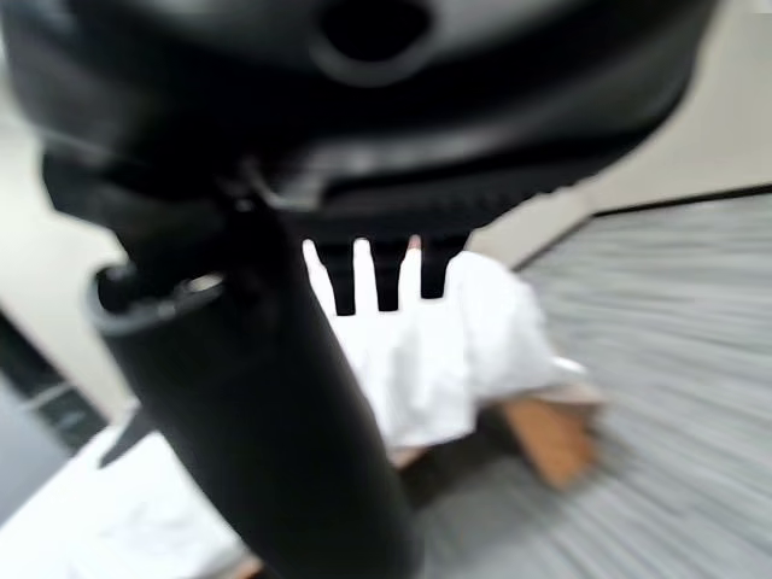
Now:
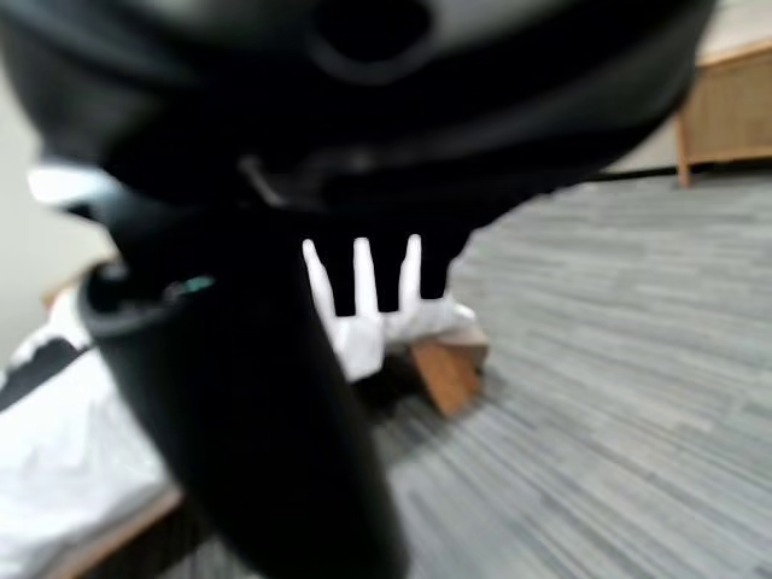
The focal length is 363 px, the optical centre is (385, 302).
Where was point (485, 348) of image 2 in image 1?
[599, 406]
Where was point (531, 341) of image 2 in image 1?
[658, 397]
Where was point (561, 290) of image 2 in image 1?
[691, 332]
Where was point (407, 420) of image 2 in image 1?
[505, 489]
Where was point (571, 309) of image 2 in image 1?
[708, 356]
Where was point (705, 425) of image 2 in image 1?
out of view
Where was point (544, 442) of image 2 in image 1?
[692, 533]
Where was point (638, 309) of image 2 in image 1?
out of view
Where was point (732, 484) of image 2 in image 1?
out of view
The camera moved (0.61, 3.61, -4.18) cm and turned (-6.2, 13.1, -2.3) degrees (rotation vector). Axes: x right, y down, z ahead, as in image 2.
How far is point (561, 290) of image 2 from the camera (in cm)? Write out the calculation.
Match in image 1: (691, 332)
Lens distortion: small
Corrected for the turn = (691, 332) rotated by (6.2, -13.1, 2.3) degrees = (569, 300)
Disparity in y = 300 - 290 = 10 px
Pixels from centre = 300 - 302 = -2 px
Depth = (focal length * move down - pixels from centre * move ahead) / disparity = (363 * 3.61 - (-2) * (-4.18)) / 10 = (1310.43 - 8.36) / 10 = 1302.07 / 10 = 130.2 cm
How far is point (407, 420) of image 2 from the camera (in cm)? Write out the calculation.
Match in image 1: (505, 489)
Lens distortion: small
Corrected for the turn = (505, 489) rotated by (6.2, -13.1, 2.3) degrees = (408, 437)
Disparity in y = 437 - 420 = 17 px
Pixels from centre = 437 - 302 = 135 px
Depth = (focal length * move down - pixels from centre * move ahead) / disparity = (363 * 3.61 - 135 * (-4.18)) / 17 = (1310.43 - (-564.3)) / 17 = 1874.73 / 17 = 110.3 cm
